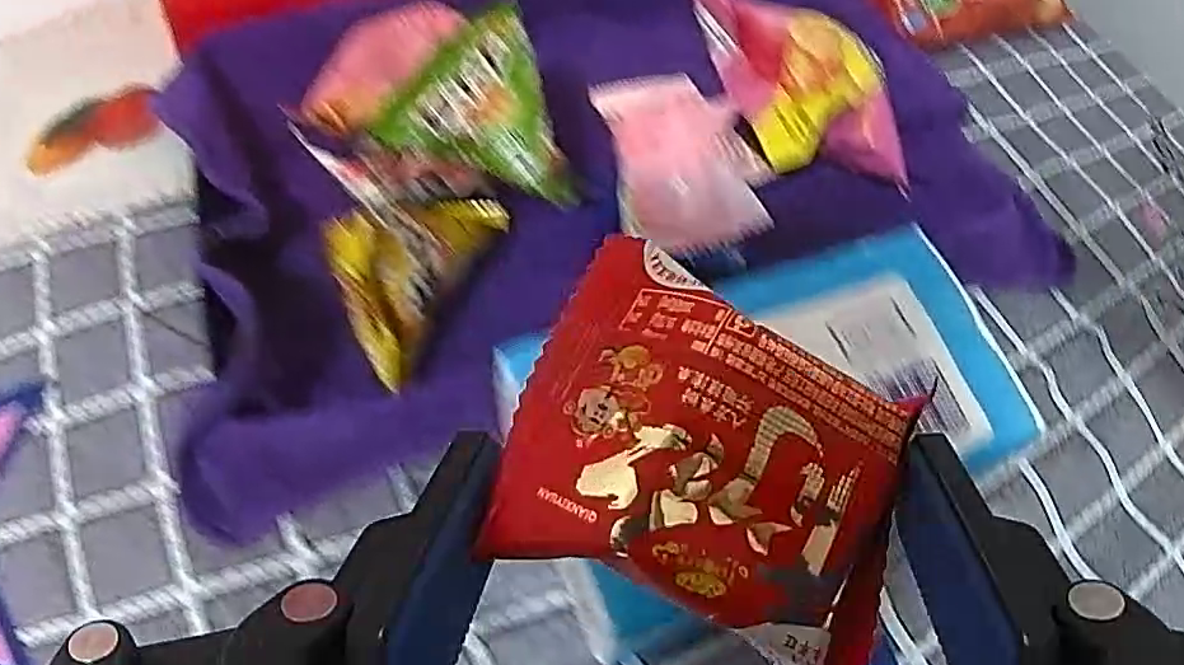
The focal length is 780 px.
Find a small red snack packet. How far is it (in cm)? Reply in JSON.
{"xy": [688, 452], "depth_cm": 9.7}
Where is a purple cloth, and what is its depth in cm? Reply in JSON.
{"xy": [293, 417], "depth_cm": 20.6}
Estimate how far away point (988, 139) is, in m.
0.406
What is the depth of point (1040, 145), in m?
0.416
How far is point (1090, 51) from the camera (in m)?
0.509
